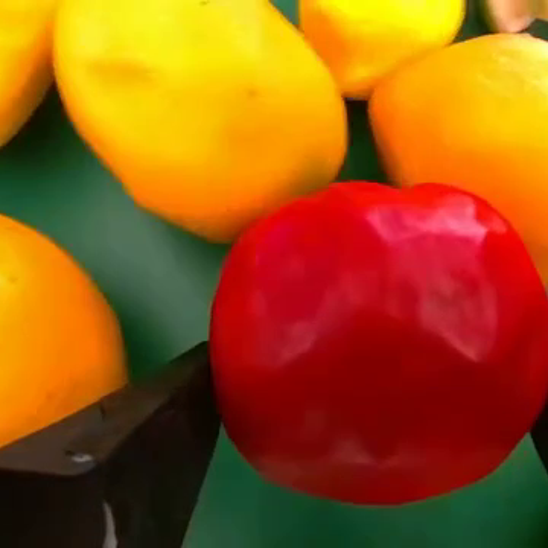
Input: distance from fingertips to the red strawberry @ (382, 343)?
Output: I estimate 1.4 inches.
